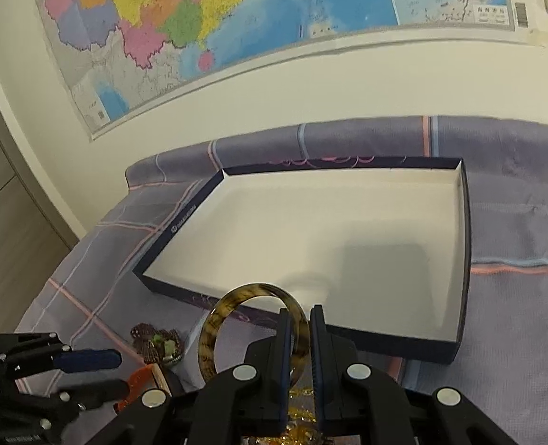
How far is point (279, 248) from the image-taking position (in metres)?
0.269

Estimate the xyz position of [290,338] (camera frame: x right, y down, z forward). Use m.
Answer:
(0.006, 0.041, 0.098)

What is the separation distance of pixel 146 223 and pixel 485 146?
47.1 centimetres

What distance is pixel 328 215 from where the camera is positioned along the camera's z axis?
0.919 feet

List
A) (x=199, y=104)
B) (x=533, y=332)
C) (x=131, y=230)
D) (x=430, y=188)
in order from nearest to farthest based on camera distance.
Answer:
(x=533, y=332), (x=430, y=188), (x=131, y=230), (x=199, y=104)

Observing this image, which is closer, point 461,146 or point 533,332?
point 533,332

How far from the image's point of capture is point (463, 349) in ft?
0.451

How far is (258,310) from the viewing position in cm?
19.0

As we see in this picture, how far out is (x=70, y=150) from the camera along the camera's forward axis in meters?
0.812

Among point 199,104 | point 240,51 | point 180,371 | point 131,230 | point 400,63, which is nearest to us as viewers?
point 180,371

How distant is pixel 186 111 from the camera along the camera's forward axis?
0.476 m

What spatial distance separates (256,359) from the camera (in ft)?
0.284

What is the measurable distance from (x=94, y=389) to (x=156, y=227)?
277 mm

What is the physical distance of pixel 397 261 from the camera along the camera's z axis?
0.686 ft

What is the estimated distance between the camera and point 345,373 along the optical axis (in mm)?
72

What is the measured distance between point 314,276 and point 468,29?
0.306m

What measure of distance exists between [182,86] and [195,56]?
66 mm

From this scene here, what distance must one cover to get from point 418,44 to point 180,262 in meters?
0.361

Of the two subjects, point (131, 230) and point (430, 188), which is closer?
point (430, 188)

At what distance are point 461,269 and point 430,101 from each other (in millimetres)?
216

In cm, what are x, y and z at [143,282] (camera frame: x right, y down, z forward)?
(-14.1, 6.1, 28.5)

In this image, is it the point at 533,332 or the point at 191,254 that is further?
the point at 191,254

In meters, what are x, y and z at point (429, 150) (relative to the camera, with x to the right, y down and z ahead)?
(0.179, -0.088, 0.298)
